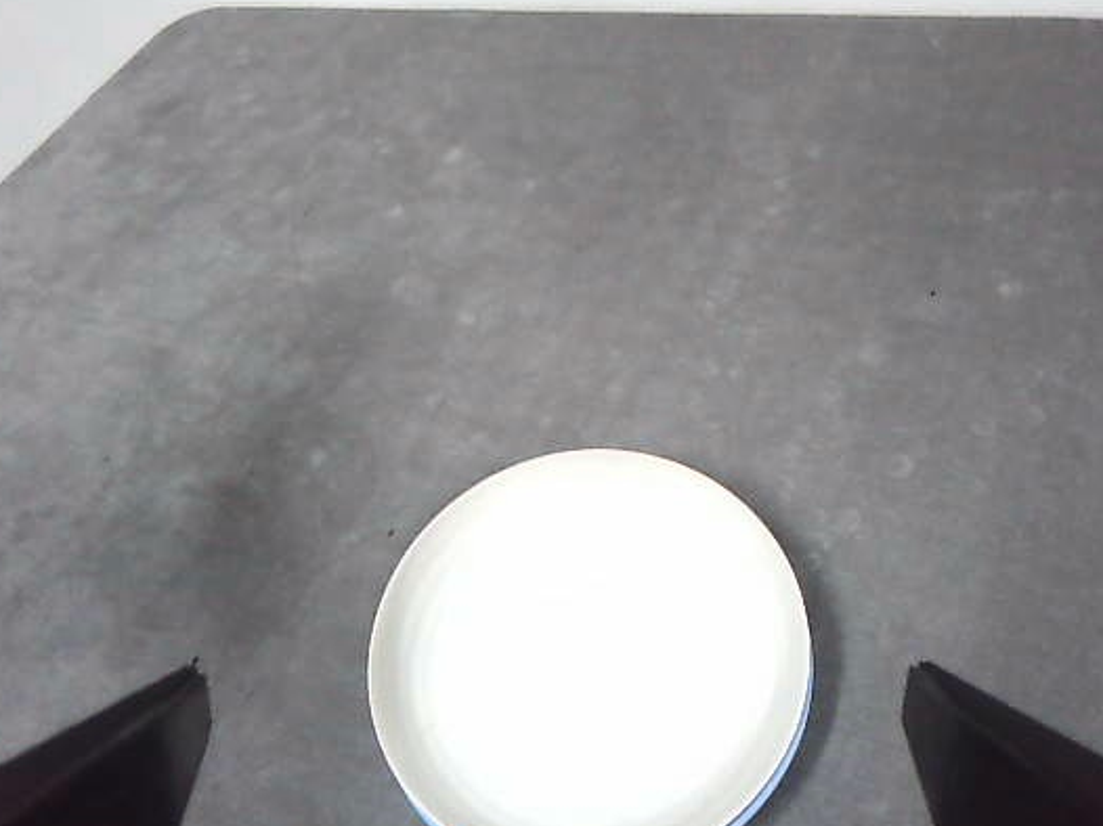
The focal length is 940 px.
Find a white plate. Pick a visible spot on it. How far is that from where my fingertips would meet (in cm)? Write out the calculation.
Where the fingertips would meet: pixel (563, 695), depth ≈ 12.3 cm
White plate: pixel (588, 669), depth ≈ 45.1 cm
Ahead = object depth − fingertip depth = 45.1 − 12.3 = 32.8 cm
Right of the fingertips ≈ 1.4 cm
Down from the fingertips ≈ 6.6 cm
Distance = √(ahead² + right² + down²) = √(32.8² + 1.4² + 6.6²) = 33.5 cm
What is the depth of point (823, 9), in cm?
72.3
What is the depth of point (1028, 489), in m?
0.461
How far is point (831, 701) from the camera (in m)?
0.425
